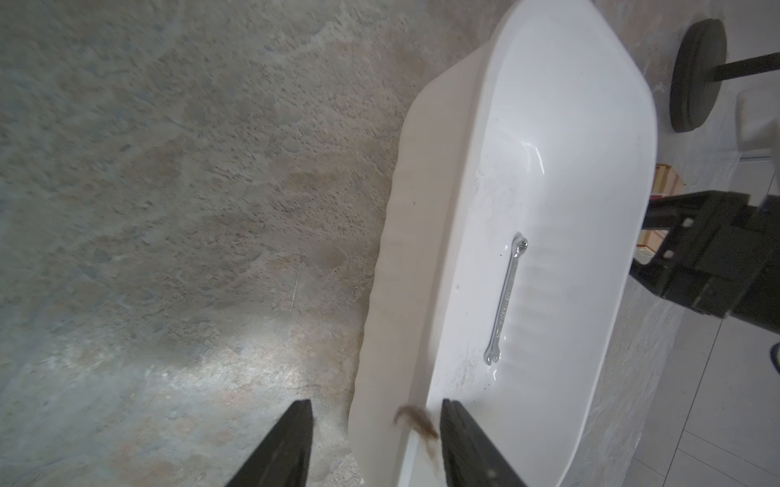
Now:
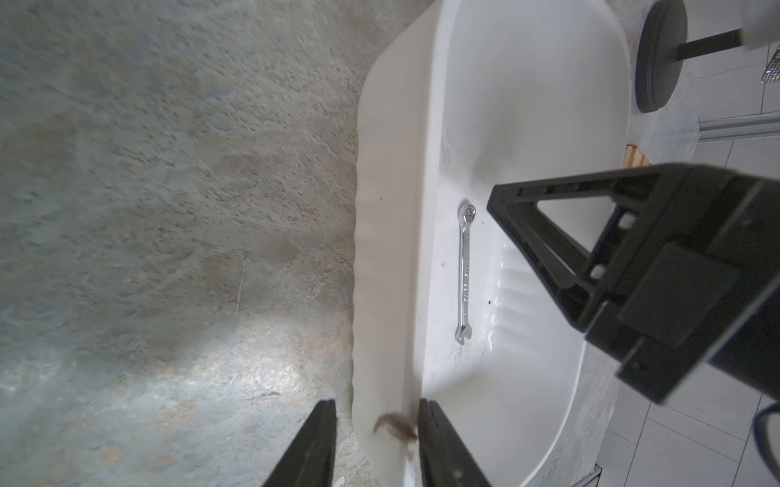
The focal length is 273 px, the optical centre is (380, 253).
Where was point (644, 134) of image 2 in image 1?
[678, 154]
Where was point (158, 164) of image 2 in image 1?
[240, 180]
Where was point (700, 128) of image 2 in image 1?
[741, 148]
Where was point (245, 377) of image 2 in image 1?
[293, 368]
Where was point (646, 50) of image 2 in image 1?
[681, 71]
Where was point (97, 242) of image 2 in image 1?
[190, 243]
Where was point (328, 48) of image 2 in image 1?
[381, 80]
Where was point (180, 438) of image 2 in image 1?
[237, 418]
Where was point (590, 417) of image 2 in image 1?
[614, 442]
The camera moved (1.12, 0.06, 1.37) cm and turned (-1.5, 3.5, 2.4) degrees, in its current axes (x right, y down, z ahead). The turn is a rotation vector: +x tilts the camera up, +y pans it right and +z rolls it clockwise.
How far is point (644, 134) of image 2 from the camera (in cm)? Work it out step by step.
Match in image 1: (678, 154)
Lens distortion: small
Without the rotation = (678, 154) rotated by (1.5, -3.5, -2.4) degrees = (642, 141)
Shift in y = 141 − 134 = 7 px, too small to triangulate
Depth by eye ≈ 36.5 cm
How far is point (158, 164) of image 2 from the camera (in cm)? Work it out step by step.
Match in image 1: (240, 180)
Lens distortion: small
Without the rotation = (240, 180) rotated by (1.5, -3.5, -2.4) degrees = (214, 176)
Shift in x = 214 − 158 = 56 px
Pixels from centre = 214 − 380 = -166 px
Depth = (focal length × move right − pixels from centre × move ahead) / shift = (273 × 1.12 − (-166) × 1.37) / 56 = (305.76 − (-227.42)) / 56 = 533.18 / 56 = 9.5 cm
